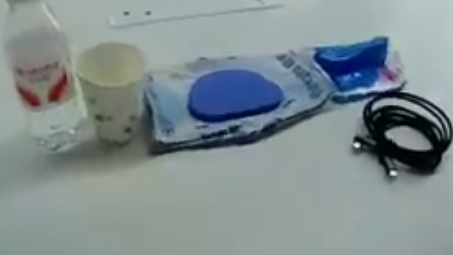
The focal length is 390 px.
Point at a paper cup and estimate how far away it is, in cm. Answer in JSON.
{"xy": [111, 91], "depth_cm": 32.8}
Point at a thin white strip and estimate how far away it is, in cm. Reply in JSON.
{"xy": [195, 12], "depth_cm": 60.7}
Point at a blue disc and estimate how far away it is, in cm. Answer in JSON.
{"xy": [232, 97], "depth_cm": 42.3}
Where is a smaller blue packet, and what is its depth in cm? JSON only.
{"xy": [357, 63], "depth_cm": 47.7}
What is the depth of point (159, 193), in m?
0.338
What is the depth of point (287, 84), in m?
0.448
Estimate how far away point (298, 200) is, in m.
0.334
